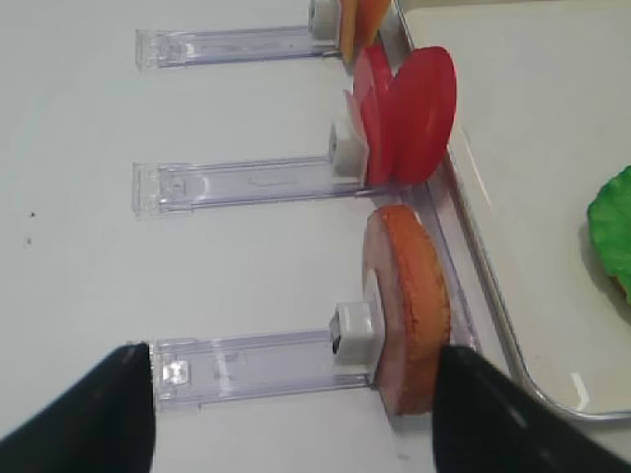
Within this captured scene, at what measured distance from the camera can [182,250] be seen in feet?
1.22

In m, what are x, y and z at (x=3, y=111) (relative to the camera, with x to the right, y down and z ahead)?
(-0.218, -0.087, 0.429)

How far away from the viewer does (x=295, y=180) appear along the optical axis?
0.41m

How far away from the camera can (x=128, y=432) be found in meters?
0.10

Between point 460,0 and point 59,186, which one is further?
point 460,0

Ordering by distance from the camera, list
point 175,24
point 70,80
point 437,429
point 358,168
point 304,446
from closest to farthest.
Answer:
point 437,429
point 304,446
point 358,168
point 70,80
point 175,24

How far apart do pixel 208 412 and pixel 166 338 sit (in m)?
0.05

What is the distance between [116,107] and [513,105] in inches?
11.08

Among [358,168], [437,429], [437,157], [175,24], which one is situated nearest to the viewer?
[437,429]

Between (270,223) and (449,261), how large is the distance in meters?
0.11

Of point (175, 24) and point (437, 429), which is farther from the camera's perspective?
point (175, 24)

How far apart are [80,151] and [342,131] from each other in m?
0.18

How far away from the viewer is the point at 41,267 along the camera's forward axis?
0.36 m

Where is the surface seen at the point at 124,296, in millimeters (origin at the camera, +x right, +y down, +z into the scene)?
(-109, 34, 353)

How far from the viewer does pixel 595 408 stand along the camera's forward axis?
33.2 cm

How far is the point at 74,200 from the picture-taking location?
388 millimetres

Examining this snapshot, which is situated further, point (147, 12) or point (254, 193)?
point (147, 12)

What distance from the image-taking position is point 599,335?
1.163 feet

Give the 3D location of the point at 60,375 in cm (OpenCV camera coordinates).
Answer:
(-13.3, 7.3, 32.5)

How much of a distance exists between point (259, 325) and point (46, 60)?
27.4 cm

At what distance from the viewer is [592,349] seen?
35.0cm

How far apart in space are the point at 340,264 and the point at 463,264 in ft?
0.23

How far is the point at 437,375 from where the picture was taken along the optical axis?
115 mm
